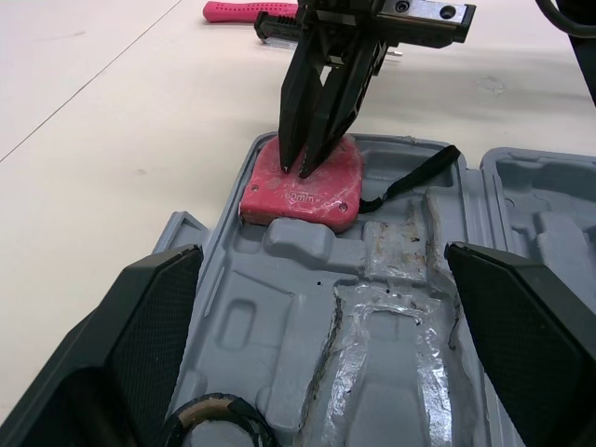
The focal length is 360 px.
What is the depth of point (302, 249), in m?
0.174
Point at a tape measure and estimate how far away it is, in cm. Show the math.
Position in the image: (303, 192)
Endpoints: (251, 175), (362, 186)
Size in the image = sqrt((362 - 251)^2 + (186 - 175)^2) = 112 px
Physical size ≈ 5.9 cm
Depth = focal length * physical size / size in the image = 360 * 5.9 / 112 = 19.0 cm
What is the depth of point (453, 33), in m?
0.153
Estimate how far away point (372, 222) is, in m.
0.189
